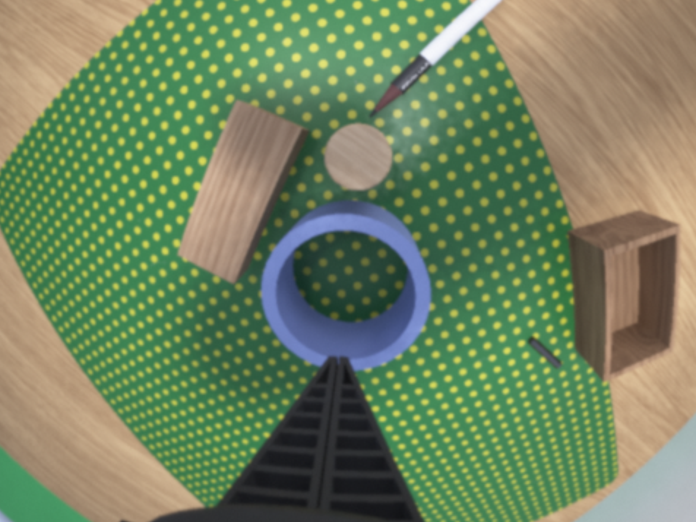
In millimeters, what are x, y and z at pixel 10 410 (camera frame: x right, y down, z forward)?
(-458, 199, 338)

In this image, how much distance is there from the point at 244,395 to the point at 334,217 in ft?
0.589

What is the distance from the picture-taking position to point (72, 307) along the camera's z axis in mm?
273

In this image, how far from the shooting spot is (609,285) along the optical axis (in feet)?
0.621

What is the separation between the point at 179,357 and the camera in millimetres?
278

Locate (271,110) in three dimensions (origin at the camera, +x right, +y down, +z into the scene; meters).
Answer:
(-0.048, -0.093, 0.219)

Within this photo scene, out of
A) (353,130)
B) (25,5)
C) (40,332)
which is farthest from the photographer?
(40,332)

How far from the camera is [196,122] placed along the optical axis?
0.223 meters

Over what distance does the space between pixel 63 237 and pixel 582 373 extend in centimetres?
44.8

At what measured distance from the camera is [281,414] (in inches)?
11.34

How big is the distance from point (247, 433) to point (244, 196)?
209 mm

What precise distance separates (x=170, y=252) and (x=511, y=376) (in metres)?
0.272

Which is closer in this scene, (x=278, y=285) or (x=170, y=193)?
(x=278, y=285)

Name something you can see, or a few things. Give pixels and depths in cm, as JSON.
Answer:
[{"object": "tray", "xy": [633, 291], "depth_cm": 23.5}, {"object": "cylinder", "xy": [358, 157], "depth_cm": 17.4}, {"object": "block", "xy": [240, 190], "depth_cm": 20.7}, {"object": "pen", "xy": [442, 44], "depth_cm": 19.1}]

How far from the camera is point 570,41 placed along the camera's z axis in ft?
0.627

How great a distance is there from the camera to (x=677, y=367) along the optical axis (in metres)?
0.260

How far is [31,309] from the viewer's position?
28.1 cm
